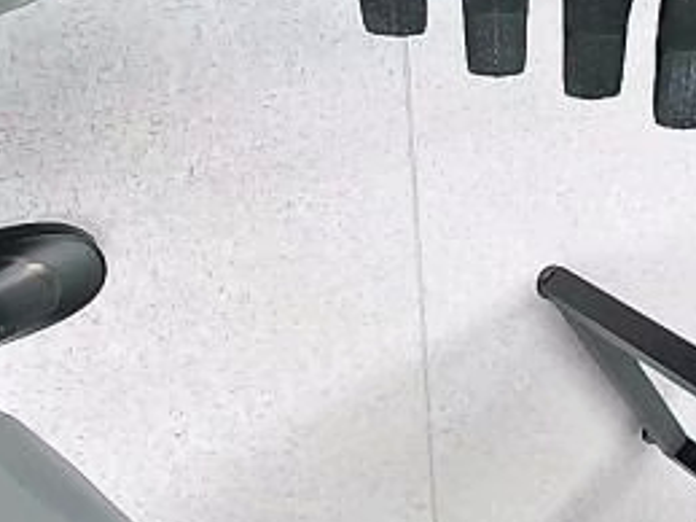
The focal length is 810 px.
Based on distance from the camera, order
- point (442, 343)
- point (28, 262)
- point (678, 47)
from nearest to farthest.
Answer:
1. point (678, 47)
2. point (28, 262)
3. point (442, 343)

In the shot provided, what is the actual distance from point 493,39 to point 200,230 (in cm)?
44.4

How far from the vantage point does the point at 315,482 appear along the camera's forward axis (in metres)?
0.697

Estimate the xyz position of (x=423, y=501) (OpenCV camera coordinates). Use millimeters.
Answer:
(70, 207, 754)

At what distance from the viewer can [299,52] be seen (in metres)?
0.566

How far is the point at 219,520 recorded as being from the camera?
672mm

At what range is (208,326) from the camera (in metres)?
0.614

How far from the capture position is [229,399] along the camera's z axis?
64.1 cm

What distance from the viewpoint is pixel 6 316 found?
1.767 feet

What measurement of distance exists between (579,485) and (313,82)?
514mm

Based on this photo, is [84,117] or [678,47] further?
[84,117]

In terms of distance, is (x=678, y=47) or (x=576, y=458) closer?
(x=678, y=47)

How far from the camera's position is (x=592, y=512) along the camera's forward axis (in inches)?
34.18

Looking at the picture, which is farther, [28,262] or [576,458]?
[576,458]

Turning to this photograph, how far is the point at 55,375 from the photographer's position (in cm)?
59.0

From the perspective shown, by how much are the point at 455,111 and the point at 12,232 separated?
30.5 centimetres

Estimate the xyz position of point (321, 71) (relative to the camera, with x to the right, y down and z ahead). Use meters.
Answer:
(-0.019, -0.134, 0.577)

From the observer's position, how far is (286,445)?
673mm

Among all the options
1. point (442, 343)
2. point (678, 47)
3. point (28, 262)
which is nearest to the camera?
point (678, 47)

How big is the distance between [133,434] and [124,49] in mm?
261

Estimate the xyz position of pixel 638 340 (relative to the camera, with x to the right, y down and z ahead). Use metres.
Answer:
(0.228, 0.064, 0.627)

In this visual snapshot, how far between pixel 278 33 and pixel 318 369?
0.258 m

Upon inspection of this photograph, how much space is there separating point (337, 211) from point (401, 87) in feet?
0.340
